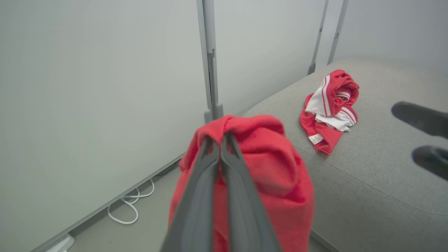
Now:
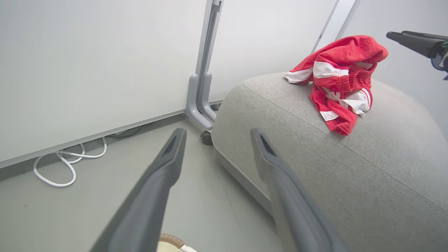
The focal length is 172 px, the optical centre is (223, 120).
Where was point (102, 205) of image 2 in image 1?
[161, 233]
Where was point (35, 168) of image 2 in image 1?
[109, 213]
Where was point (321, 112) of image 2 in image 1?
[309, 137]
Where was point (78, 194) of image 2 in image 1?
[142, 227]
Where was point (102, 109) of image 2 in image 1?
[145, 159]
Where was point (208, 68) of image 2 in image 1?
[218, 100]
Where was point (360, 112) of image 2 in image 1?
[345, 129]
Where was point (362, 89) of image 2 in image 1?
[344, 107]
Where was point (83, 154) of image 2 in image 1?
[139, 194]
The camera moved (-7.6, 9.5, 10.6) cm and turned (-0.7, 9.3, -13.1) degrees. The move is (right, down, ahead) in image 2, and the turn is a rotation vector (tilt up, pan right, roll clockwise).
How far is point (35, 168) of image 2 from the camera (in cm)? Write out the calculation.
In image 1: (109, 213)
Lens distortion: too large to triangulate
Estimated depth ~ 46.5 cm
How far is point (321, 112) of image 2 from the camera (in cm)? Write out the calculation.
In image 1: (309, 137)
Lens distortion: small
Corrected for the turn = (309, 137) rotated by (0.7, -9.3, 13.1) degrees = (271, 149)
Parallax in x = 271 - 321 = -50 px
Pixels from centre = 271 - 223 = 48 px
Depth = (focal length * move right - pixels from centre * move ahead) / parallax = (172 * (-7.6) - 48 * 10.6) / (-50) = (-1307.2 - 508.8) / (-50) = -1816 / (-50) = 36.3 cm
